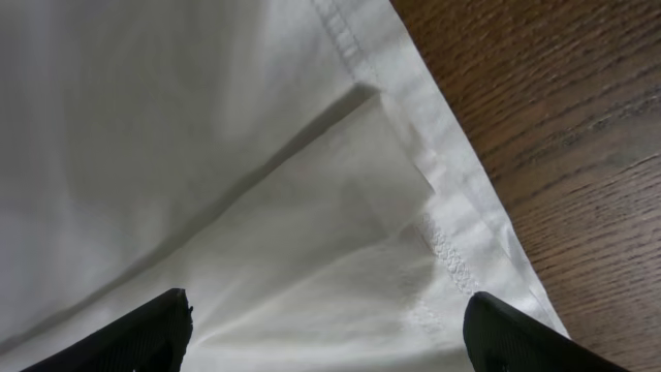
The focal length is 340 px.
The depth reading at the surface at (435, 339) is 12.8 centimeters.
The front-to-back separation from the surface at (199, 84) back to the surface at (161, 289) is 3.7 centimeters.
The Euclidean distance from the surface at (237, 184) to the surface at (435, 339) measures 9.9 centimeters.
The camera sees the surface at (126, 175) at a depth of 15.7 centimeters.
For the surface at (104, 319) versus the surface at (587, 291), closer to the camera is the surface at (587, 291).
